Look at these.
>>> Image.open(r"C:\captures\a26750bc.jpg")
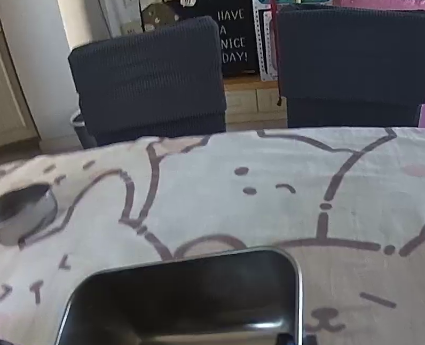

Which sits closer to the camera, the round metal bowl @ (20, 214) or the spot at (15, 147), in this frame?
The round metal bowl @ (20, 214)
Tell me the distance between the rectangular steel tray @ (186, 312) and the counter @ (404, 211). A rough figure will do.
312 millimeters
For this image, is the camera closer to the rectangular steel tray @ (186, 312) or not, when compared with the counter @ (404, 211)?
Yep
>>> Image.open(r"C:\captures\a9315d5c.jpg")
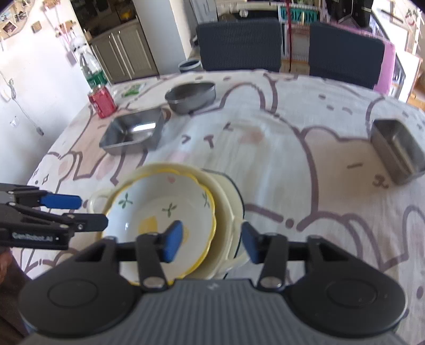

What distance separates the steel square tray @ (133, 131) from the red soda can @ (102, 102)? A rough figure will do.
173 millimeters
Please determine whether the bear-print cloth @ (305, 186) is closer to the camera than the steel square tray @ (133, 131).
Yep
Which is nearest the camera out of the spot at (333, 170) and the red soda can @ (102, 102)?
The spot at (333, 170)
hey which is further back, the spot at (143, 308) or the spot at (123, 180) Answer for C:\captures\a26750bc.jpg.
The spot at (123, 180)
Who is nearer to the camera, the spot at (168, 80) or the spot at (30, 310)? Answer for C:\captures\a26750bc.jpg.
The spot at (30, 310)
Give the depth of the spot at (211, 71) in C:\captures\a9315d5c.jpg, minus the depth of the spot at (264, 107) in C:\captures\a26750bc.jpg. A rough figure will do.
-1255 millimeters
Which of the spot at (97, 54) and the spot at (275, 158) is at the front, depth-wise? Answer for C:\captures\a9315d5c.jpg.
The spot at (275, 158)
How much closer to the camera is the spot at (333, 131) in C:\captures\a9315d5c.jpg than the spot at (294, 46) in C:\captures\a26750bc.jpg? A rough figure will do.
622 millimeters
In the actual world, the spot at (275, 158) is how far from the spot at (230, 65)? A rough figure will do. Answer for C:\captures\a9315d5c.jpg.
736 millimeters
